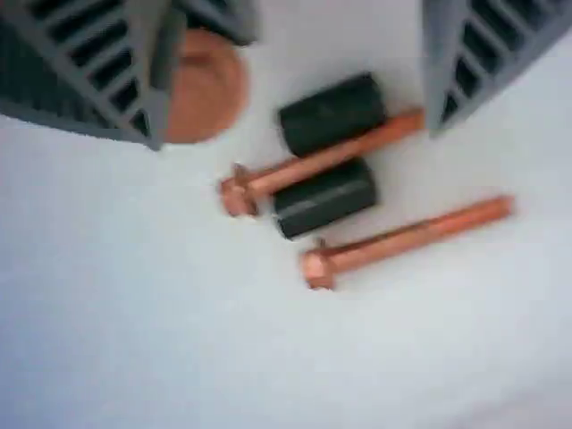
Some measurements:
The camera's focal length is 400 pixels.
* **estimated depth of the spot at (322, 359):** 27 cm.
* **the spot at (17, 165) range from camera:** 29 cm.
* **deeper of the spot at (163, 412) and the spot at (523, 106):** The spot at (523, 106).
* **the spot at (424, 394) distance from lens:** 27 cm.
* **the spot at (146, 323) camera range:** 27 cm.
* **the spot at (251, 358) depth (from camera):** 27 cm.
* **dist the spot at (424, 394) to the spot at (146, 323):** 19 cm.
